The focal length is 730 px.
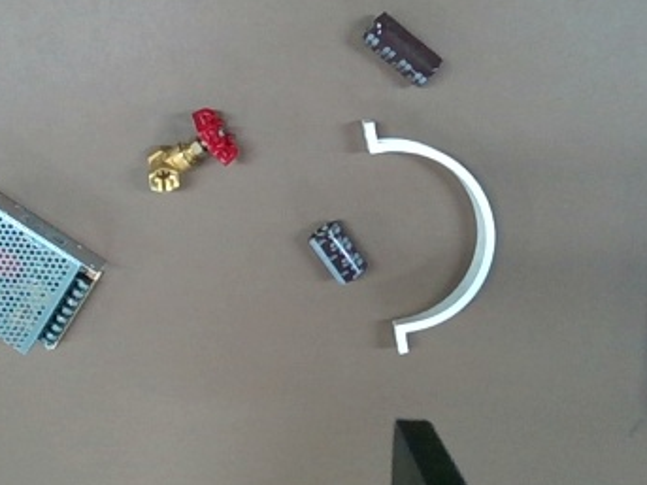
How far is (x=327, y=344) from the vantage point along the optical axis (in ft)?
2.165

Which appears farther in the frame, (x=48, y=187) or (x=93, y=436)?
(x=93, y=436)

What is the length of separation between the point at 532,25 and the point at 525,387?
1.020ft

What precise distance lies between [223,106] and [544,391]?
37.4cm

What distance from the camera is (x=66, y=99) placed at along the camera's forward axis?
594mm

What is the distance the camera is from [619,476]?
2.313ft

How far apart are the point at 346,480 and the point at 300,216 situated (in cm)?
24.8

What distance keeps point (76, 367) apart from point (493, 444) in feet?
1.246

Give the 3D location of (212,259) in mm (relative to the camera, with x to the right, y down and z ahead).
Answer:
(-98, 14, 635)

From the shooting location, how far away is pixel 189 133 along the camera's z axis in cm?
60.8

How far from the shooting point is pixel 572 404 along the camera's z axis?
2.253 ft

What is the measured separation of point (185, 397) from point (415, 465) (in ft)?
1.820

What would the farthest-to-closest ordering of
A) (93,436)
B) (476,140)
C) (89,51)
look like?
(93,436) → (476,140) → (89,51)

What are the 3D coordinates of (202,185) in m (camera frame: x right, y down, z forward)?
(-0.104, -0.049, 0.620)

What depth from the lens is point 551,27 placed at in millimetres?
609

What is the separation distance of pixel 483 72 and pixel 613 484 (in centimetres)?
38.5

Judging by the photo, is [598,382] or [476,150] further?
[598,382]

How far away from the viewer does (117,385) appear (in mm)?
657

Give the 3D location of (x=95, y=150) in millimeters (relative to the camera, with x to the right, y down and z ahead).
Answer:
(-196, -79, 606)

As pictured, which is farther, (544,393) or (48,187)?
(544,393)

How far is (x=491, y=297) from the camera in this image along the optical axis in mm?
659

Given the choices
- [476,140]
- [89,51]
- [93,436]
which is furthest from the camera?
[93,436]

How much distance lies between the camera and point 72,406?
659 millimetres
